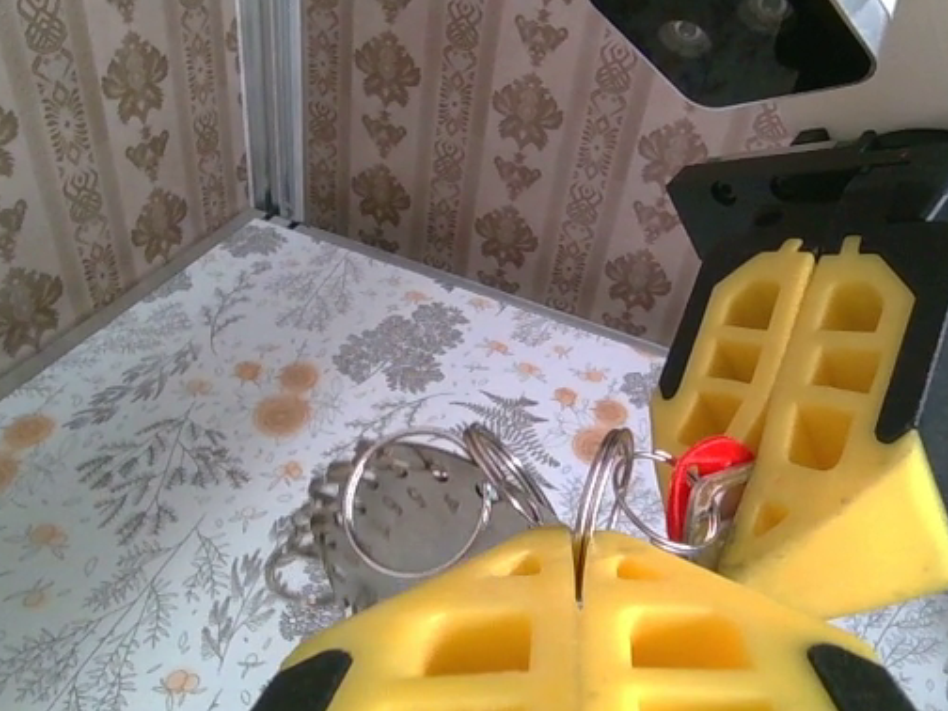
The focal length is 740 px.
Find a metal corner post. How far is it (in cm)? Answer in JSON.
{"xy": [281, 81], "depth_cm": 70.9}
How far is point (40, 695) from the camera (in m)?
0.37
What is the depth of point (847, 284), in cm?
12.7
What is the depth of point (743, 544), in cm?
11.5
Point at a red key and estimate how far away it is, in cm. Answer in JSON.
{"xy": [719, 452], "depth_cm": 12.0}
